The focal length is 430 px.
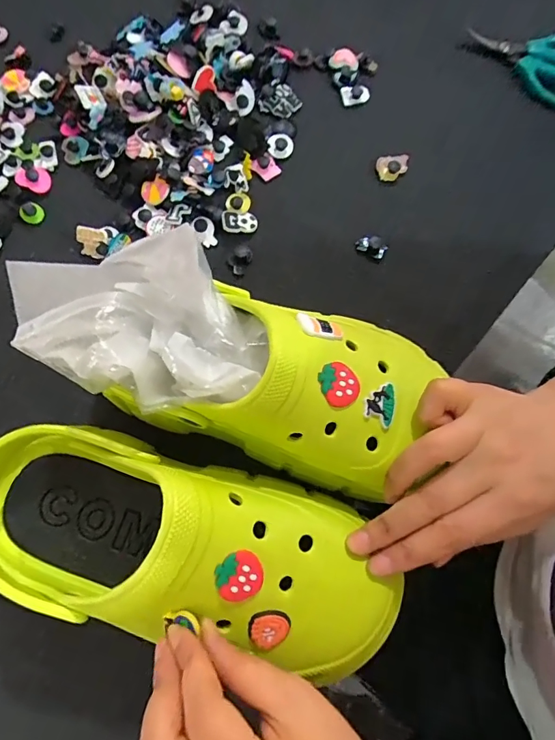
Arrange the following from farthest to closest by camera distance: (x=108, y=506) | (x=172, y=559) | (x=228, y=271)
(x=228, y=271) → (x=108, y=506) → (x=172, y=559)

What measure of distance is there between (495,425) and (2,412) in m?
0.364

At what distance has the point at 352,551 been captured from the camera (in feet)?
0.763

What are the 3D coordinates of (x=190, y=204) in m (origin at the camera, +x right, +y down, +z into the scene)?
(-0.076, -0.145, 0.372)

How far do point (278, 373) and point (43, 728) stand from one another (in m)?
0.292

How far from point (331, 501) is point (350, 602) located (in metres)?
0.065

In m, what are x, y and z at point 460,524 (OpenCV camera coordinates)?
(0.095, 0.080, 0.221)

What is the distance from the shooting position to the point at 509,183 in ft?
1.355

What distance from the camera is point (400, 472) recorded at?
0.751ft

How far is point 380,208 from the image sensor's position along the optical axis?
39.3 centimetres

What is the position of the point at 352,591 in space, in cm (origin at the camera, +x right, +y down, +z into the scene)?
(4.0, 12.0, 23.2)

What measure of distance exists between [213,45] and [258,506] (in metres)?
0.418

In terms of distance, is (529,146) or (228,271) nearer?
(228,271)

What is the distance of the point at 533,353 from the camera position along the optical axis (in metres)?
0.577

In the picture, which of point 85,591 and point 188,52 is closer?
point 85,591

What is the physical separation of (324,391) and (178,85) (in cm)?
32.4

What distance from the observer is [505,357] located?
0.609m

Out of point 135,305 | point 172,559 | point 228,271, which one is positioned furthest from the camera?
point 228,271

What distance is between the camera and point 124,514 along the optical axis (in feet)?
0.879

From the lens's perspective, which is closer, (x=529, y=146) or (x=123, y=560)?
(x=123, y=560)

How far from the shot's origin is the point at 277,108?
41.0 centimetres

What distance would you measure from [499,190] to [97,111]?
388mm

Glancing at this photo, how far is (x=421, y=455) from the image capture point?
0.222 metres
